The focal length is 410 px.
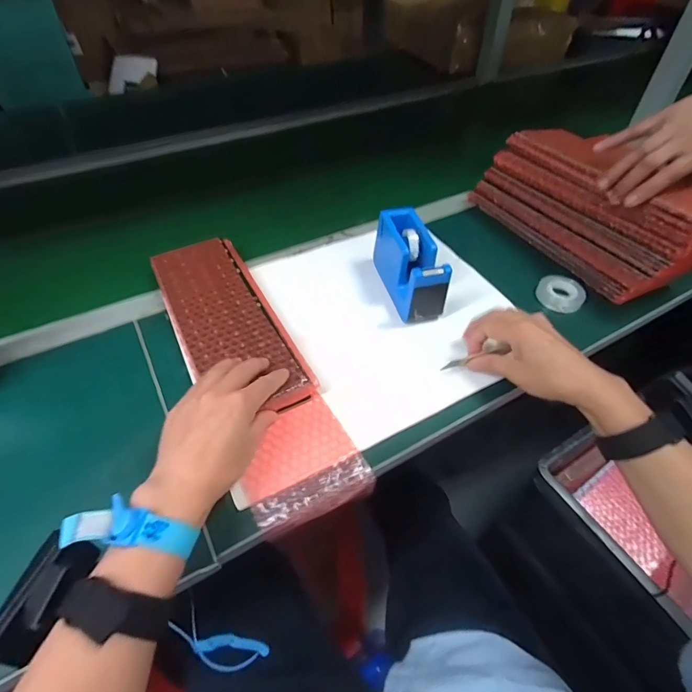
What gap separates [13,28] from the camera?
1821 mm

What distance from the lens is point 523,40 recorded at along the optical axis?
1.180m

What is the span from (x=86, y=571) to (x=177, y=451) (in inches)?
3.43

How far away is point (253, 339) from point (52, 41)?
2.435 m

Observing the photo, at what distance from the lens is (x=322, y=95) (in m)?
1.557

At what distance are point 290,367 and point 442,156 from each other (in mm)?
965

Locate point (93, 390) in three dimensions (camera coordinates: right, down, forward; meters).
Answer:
(-0.329, 0.058, 0.532)

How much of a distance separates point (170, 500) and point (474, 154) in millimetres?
1220

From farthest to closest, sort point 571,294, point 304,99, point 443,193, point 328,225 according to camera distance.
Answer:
point 304,99, point 443,193, point 328,225, point 571,294

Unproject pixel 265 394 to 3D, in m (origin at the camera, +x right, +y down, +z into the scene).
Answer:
(-0.070, 0.043, 0.354)

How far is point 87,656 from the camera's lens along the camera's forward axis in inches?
8.48

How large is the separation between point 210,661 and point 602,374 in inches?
19.14

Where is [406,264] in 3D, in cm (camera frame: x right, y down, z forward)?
(7.0, -9.4, 47.2)

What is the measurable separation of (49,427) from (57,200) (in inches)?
21.52

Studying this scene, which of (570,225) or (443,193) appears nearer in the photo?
(570,225)

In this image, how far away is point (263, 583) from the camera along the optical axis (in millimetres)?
500

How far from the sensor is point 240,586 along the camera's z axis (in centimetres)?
49.0

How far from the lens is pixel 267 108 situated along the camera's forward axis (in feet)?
5.443

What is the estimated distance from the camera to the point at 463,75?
1.105 meters

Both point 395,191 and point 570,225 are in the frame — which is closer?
point 570,225

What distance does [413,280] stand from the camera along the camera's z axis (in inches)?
17.35

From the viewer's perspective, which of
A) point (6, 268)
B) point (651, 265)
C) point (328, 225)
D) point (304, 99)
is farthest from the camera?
point (304, 99)

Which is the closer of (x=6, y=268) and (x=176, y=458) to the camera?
(x=176, y=458)
